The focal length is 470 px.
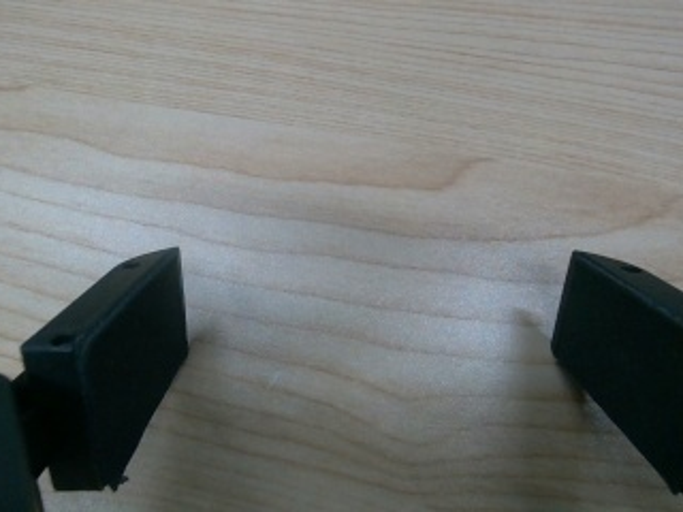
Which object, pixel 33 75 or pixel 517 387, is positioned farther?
pixel 33 75

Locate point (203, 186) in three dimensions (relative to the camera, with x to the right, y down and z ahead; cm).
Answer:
(-4.4, -2.2, 14.7)

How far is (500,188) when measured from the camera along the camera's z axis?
146 mm

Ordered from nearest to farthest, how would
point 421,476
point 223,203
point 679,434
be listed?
1. point 679,434
2. point 421,476
3. point 223,203

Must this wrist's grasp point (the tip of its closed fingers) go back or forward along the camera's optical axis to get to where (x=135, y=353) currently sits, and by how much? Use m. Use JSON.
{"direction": "back", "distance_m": 0.036}

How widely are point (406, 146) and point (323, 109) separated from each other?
0.102ft

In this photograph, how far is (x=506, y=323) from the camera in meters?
0.131

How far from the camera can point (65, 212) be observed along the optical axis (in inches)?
5.68

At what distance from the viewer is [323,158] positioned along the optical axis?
150mm

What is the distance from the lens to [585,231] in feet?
0.460

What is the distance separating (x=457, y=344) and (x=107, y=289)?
3.56 inches

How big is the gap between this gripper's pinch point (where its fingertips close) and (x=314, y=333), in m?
0.026

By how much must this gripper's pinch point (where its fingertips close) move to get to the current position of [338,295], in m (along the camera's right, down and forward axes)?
(-0.005, 0.005, 0.021)

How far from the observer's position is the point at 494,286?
135 millimetres

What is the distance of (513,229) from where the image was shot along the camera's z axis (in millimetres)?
141

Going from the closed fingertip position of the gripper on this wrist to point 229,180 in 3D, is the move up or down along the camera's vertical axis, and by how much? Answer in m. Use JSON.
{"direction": "up", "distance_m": 0.031}

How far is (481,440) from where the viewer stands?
0.121 m

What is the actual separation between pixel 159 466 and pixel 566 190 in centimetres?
14.1

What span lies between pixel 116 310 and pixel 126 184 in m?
0.090

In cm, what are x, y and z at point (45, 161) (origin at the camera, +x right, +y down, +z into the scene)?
(-9.9, -3.2, 15.1)

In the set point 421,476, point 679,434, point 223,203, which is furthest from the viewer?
point 223,203

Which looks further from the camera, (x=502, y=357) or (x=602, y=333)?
(x=502, y=357)

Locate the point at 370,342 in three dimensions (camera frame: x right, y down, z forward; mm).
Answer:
(8, 24, 129)

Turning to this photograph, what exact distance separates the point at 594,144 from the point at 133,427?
15.3 cm

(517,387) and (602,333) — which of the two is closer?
(602,333)

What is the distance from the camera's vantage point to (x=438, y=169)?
0.148 meters

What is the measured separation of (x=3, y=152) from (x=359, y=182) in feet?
0.399
